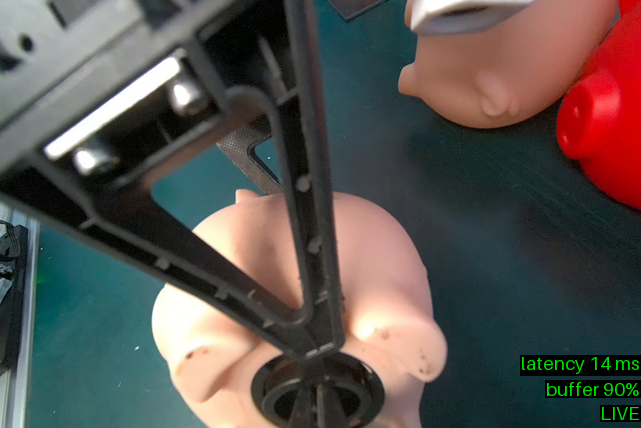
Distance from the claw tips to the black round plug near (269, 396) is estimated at 1.5 cm.
